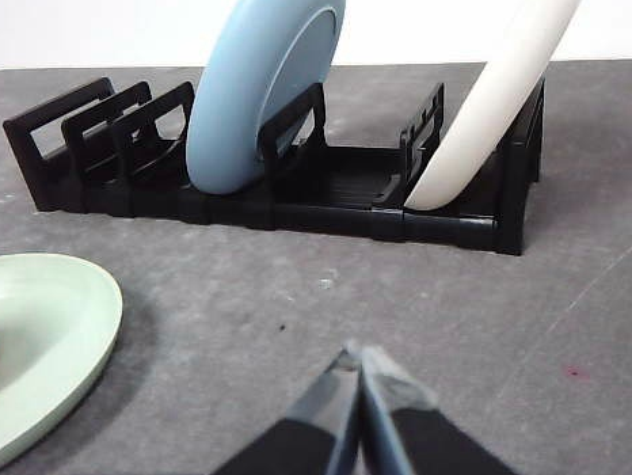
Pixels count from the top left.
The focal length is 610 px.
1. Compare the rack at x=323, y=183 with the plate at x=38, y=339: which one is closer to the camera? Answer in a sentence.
From the camera's viewpoint, the closer of the rack at x=323, y=183 and the plate at x=38, y=339 is the plate.
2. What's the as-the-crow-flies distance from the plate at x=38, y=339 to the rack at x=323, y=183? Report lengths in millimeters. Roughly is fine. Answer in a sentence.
The 3D distance between the plate at x=38, y=339 and the rack at x=323, y=183 comes to 235 millimeters.
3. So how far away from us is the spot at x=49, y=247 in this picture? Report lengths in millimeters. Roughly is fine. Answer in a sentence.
From the lens, the spot at x=49, y=247 is about 482 millimeters away.
